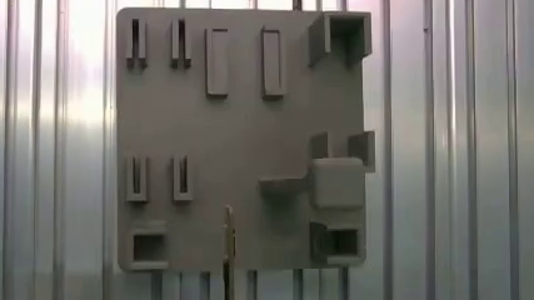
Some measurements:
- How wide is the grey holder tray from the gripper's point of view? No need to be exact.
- 201 millimeters.
